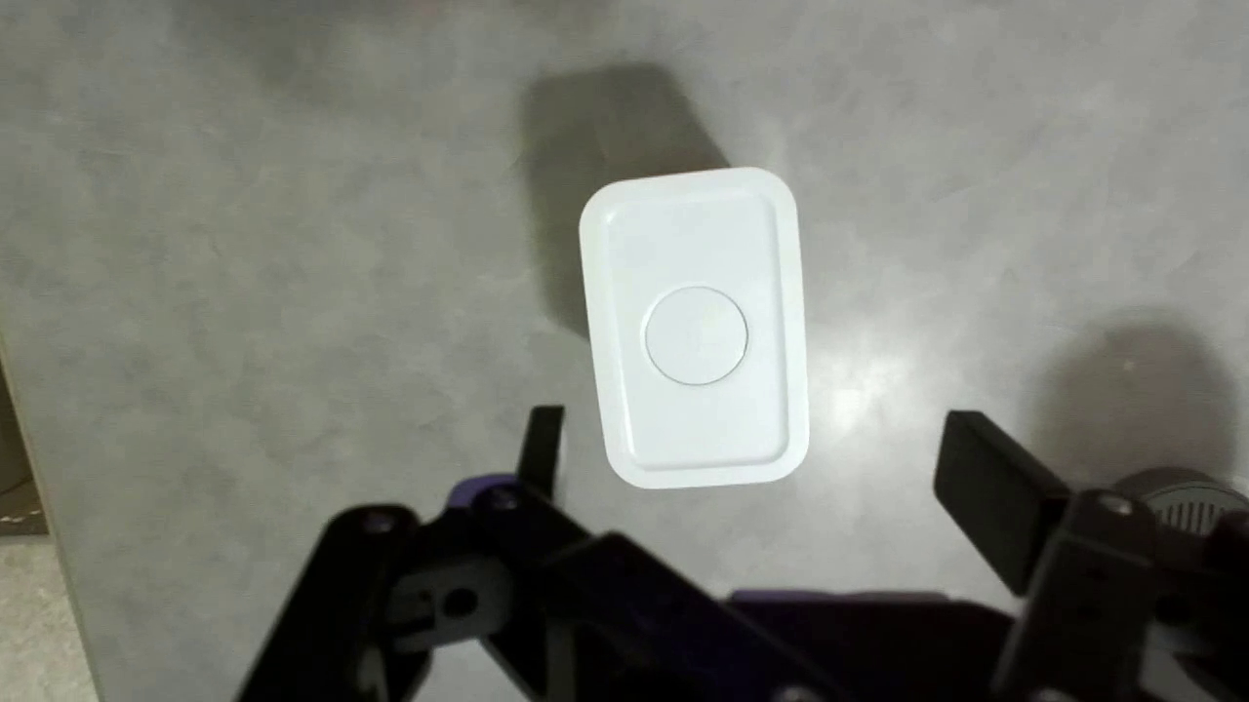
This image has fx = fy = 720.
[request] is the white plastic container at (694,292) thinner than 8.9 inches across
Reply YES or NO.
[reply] YES
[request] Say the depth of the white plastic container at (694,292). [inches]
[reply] 13.7 inches
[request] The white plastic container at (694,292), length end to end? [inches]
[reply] 6.3 inches
